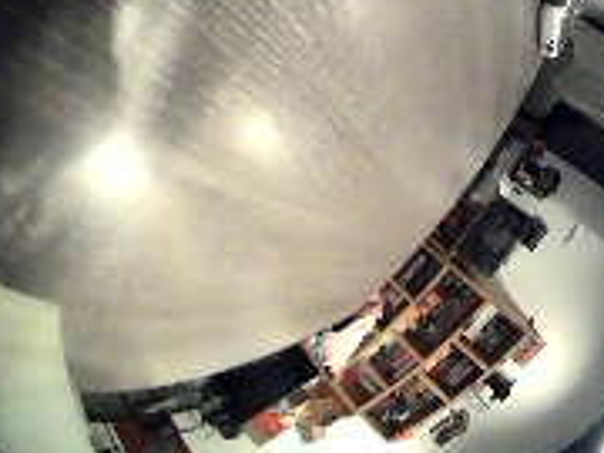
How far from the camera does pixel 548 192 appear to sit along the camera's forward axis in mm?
1247

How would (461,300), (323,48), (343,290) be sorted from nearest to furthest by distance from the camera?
(323,48) → (343,290) → (461,300)

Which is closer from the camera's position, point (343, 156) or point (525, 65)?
point (343, 156)

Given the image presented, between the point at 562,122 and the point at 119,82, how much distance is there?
227.6cm

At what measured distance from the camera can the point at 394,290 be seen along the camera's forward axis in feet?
6.464

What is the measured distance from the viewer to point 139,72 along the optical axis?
0.219 ft

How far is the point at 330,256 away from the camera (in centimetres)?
26.1

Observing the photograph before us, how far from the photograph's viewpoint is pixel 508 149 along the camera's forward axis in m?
1.561

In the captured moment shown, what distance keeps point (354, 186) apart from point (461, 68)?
14.8cm

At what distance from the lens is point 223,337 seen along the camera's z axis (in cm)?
25.8

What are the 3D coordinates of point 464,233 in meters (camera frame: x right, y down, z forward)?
(1.152, 0.107, 1.622)

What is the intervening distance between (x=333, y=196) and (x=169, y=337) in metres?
0.182

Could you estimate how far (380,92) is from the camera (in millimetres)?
134

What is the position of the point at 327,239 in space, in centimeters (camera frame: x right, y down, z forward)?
(2.2, 1.3, 23.0)

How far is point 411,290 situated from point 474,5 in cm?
216.8

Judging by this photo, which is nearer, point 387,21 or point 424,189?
point 387,21

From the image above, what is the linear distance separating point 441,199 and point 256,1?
16.53 inches

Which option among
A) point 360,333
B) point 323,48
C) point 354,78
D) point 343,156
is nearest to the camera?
point 323,48

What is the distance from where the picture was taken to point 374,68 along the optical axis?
118 millimetres

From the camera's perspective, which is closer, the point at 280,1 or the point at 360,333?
the point at 280,1

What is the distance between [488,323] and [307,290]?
2.004 meters

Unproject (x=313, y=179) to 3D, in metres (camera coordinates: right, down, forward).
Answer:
(0.007, -0.029, 0.159)

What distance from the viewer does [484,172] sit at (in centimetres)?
171.0
